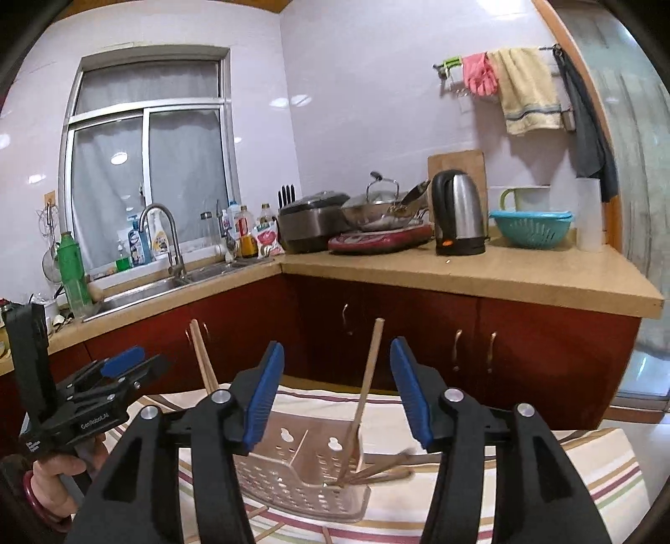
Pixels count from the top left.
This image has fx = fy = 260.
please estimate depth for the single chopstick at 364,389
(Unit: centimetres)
21.1
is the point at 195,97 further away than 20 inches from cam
yes
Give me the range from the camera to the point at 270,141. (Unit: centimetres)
144.8
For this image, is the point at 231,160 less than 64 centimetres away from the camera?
no
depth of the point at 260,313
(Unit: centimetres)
91.4
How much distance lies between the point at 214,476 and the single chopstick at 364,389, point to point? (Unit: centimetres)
18.1
